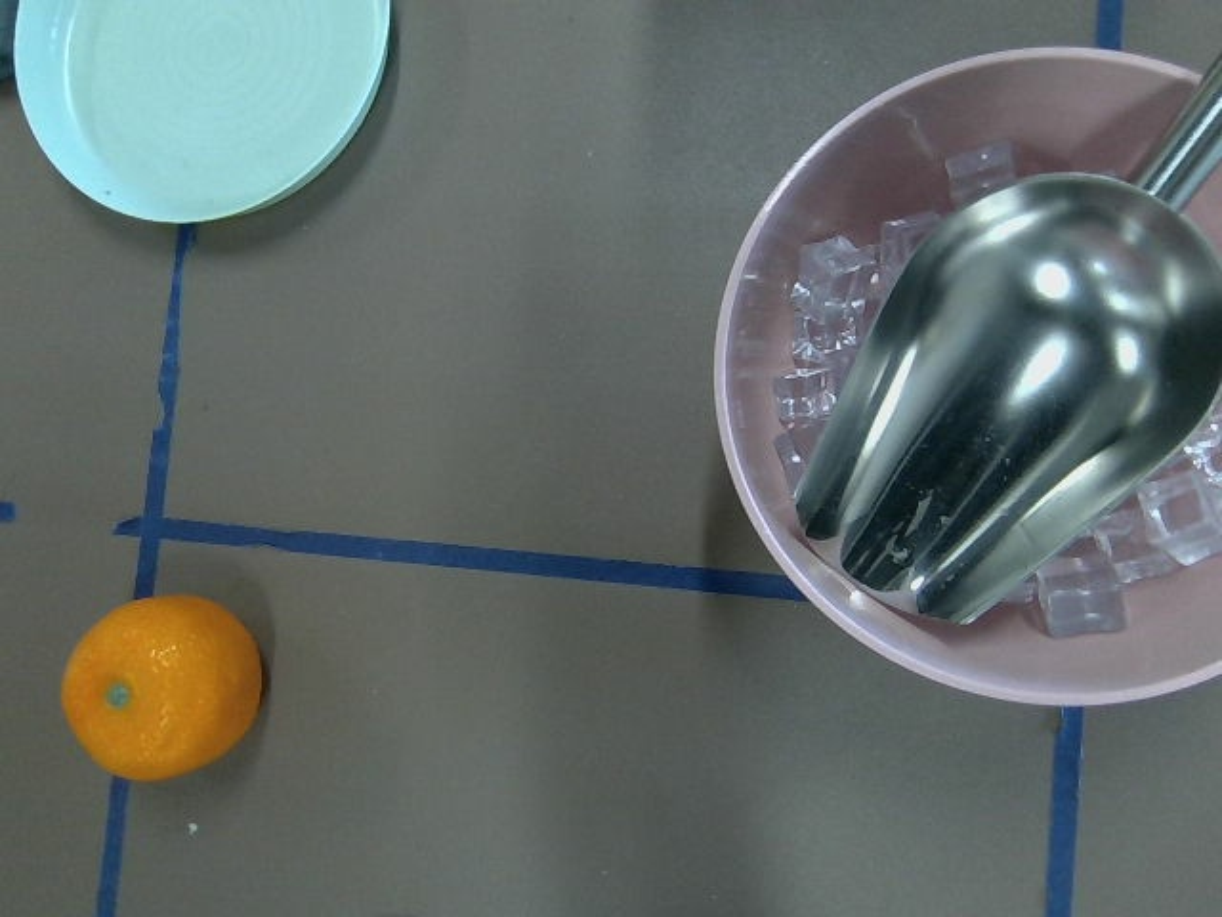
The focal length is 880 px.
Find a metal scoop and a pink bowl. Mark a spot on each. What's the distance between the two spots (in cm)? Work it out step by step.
Metal scoop: at (1037, 363), depth ~ 27.7 cm
Pink bowl: at (1089, 109), depth ~ 29.7 cm
Gap in the image plane ~ 9.2 cm
Depth gap = 29.7 - 27.7 = 2.0 cm
Distance = sqrt(gap in the image plane**2 + depth gap**2) = sqrt(9.2**2 + 2.0**2) = 9.4 cm
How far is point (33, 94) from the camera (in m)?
0.418
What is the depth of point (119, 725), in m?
0.347
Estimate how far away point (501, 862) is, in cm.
37.7
